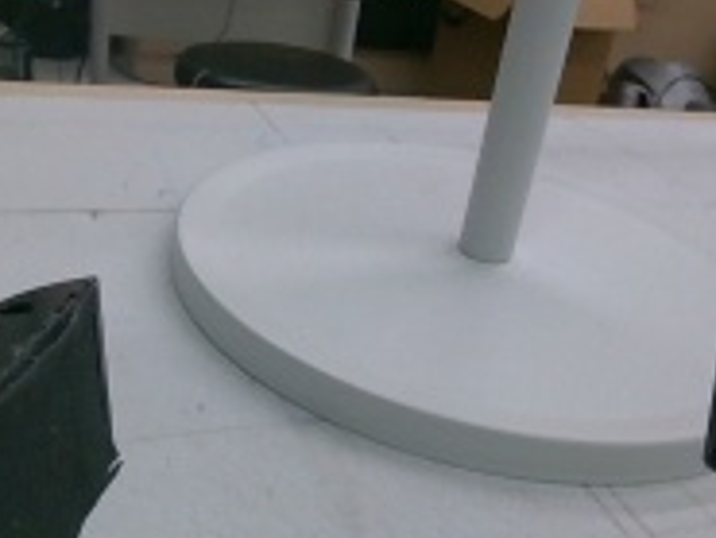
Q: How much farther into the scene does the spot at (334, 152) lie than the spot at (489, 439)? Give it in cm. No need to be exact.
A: roughly 16 cm
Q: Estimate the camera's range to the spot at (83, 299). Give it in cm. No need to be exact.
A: roughly 9 cm
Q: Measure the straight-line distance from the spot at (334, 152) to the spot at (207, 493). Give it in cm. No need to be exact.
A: roughly 21 cm
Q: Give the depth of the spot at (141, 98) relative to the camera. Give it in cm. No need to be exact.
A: roughly 42 cm
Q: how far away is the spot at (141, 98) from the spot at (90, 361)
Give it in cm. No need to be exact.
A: roughly 36 cm
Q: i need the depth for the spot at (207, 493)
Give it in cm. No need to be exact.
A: roughly 19 cm
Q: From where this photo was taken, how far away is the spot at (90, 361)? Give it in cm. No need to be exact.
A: roughly 9 cm
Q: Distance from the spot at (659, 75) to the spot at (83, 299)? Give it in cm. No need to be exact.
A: roughly 272 cm
